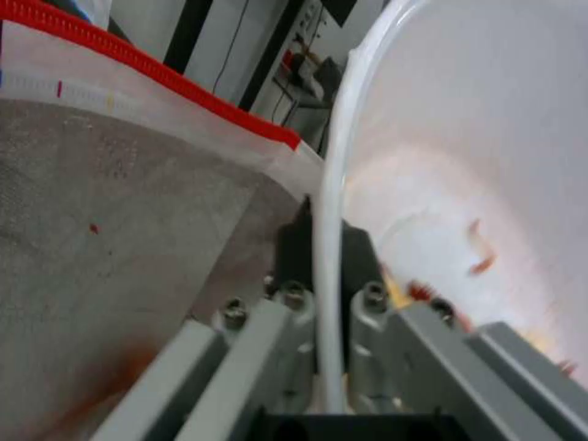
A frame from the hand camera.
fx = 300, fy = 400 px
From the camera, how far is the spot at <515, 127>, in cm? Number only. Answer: 18.9
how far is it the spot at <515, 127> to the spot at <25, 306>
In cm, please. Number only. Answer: 31.6
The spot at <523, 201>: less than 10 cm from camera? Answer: No.
